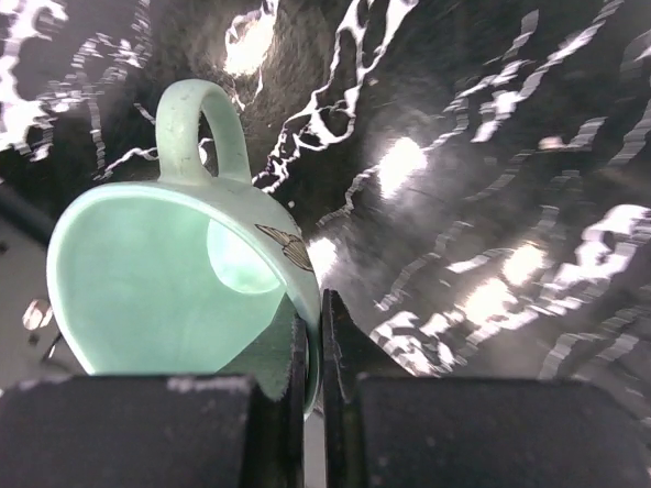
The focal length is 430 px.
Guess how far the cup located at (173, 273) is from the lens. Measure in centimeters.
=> 16.2 cm
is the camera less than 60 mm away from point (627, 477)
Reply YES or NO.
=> YES
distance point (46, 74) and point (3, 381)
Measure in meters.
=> 0.190 m
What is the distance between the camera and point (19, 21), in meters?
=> 0.204 m
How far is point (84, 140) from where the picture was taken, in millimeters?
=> 220 mm
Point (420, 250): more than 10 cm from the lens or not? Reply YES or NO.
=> YES
